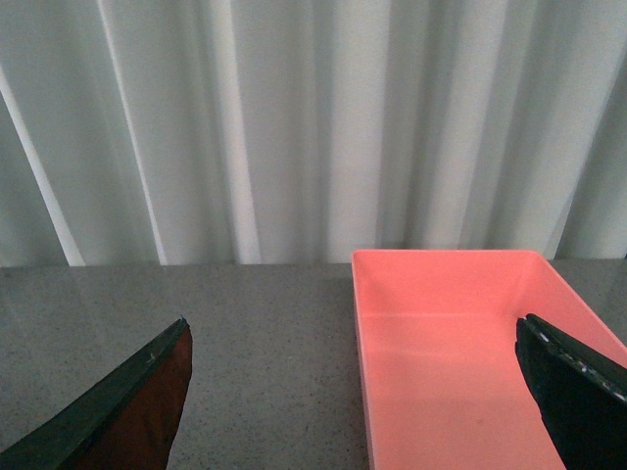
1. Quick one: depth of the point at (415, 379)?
About 454 mm
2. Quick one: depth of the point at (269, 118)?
About 571 mm
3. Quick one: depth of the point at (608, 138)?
About 593 mm
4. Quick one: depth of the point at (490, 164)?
About 622 mm
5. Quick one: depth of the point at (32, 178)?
About 629 mm
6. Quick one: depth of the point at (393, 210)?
About 667 mm
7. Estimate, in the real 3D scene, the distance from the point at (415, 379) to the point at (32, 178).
About 657 mm
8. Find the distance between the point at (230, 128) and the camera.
About 570 mm
